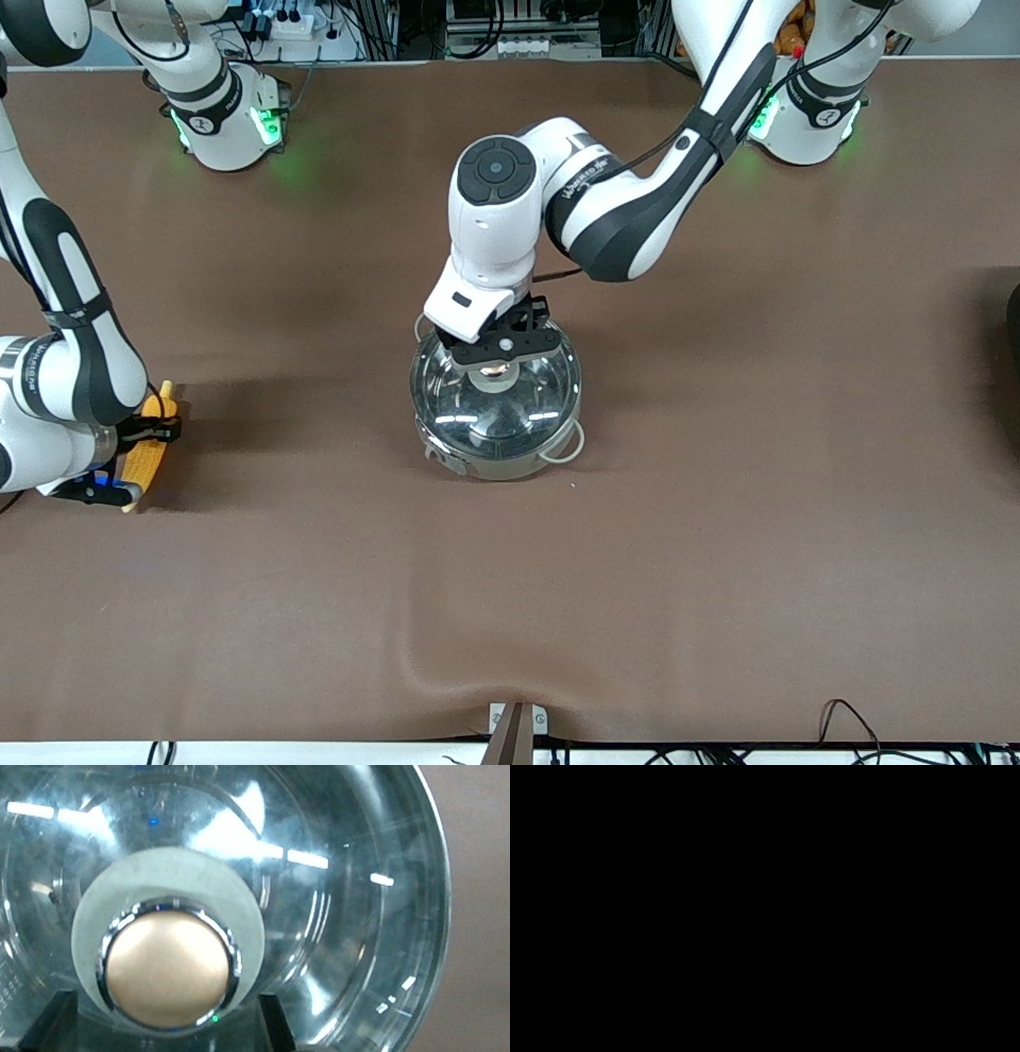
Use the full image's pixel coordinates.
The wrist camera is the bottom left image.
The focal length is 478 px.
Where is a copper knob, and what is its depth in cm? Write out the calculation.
Position in the image: (169, 970)
Opposite edges: (116, 935), (219, 1004)
Apparent size = sqrt((219 - 116)^2 + (1004 - 935)^2) = 124 px
Actual size: about 3.8 cm
Distance = focal length * actual size / apparent size = 478 * 3.8 / 124 = 14.6 cm
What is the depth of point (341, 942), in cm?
22.6
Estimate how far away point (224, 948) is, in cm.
14.6
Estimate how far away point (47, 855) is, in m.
0.170
